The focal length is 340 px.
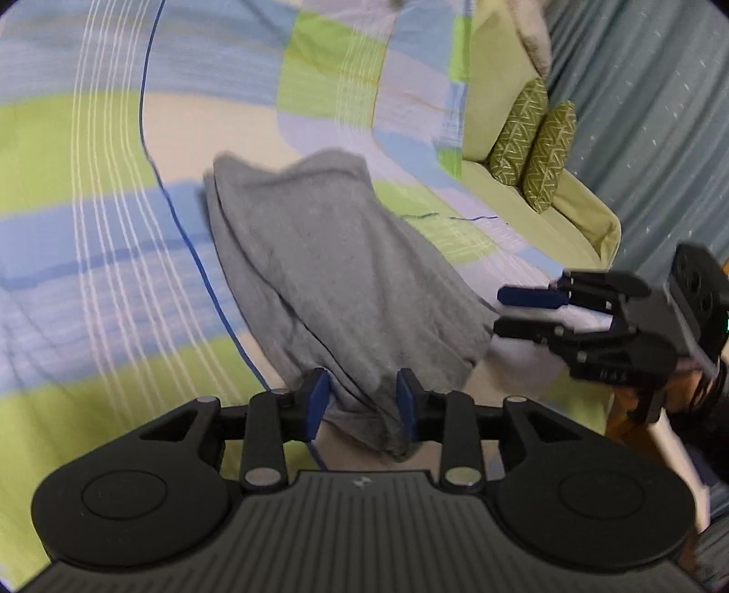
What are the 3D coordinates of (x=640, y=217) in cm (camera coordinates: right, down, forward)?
(124.5, -36.4, 116.1)

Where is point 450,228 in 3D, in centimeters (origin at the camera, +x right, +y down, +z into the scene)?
(9.1, -7.6, 36.4)

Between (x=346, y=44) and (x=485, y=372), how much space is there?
451 mm

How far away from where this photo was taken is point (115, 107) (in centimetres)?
22.3

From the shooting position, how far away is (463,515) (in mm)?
49

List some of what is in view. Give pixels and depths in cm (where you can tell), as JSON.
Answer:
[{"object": "cover", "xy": [91, 228], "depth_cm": 16.1}, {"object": "curtain", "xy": [646, 114]}, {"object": "garment", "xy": [328, 274], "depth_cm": 21.3}, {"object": "sofa", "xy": [497, 191]}]

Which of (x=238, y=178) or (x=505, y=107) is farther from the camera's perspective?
(x=505, y=107)

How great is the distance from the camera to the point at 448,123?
0.58 m

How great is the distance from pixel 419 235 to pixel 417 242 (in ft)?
0.05

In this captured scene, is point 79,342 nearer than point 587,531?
No

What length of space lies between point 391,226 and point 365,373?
0.15 metres

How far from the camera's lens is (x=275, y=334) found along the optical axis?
6.87 inches

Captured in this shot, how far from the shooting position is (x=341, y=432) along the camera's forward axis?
0.15m

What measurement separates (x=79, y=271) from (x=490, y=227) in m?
0.44

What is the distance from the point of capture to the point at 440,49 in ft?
1.60

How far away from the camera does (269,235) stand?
214 mm

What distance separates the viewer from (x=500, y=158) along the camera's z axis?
0.94 m

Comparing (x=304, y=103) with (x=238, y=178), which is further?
(x=304, y=103)
